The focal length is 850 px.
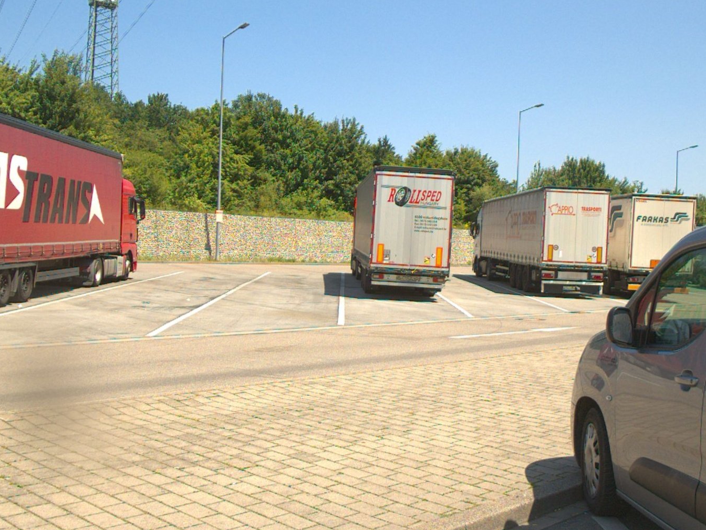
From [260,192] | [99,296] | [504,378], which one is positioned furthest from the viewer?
[260,192]

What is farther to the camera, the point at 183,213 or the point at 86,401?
the point at 183,213

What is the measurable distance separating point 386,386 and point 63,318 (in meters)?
10.6

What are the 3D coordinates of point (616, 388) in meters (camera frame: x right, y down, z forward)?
(1.55, 0.69, 4.96)

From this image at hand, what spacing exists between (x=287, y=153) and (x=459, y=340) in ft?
140

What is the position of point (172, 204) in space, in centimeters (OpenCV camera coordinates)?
(-1070, -340, 5016)

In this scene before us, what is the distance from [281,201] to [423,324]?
121 ft

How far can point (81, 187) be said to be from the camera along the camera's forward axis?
77.8 ft

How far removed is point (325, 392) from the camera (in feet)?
28.2

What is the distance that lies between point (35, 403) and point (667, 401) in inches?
243

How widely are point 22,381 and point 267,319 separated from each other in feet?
32.4

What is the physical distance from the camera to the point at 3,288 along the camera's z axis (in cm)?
1917

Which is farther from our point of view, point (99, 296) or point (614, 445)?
point (99, 296)

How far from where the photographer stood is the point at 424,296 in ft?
95.3

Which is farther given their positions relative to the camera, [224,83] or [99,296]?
[224,83]

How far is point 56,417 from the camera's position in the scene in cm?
691

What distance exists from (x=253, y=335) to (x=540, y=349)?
5.87 metres

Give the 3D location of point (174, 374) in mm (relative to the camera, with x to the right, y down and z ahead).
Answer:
(-2178, 1268, 10396)

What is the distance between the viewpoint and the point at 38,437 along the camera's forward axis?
6341mm

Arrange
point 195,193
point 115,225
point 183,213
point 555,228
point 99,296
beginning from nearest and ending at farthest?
point 99,296 < point 115,225 < point 555,228 < point 183,213 < point 195,193

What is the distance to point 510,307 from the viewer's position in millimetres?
26016

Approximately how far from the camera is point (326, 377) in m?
9.42

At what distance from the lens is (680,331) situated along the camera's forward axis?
4582 millimetres
